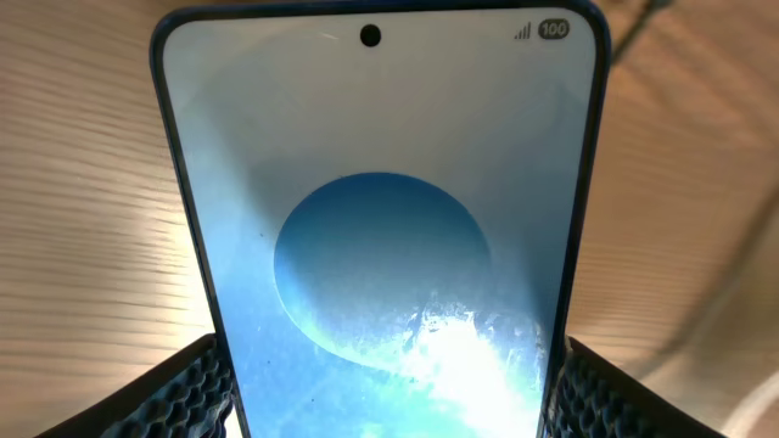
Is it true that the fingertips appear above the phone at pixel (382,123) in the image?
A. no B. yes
A

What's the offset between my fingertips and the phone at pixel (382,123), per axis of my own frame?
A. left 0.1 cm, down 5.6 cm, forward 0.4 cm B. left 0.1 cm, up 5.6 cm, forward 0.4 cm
B

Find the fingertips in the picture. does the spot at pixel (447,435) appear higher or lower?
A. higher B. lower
B

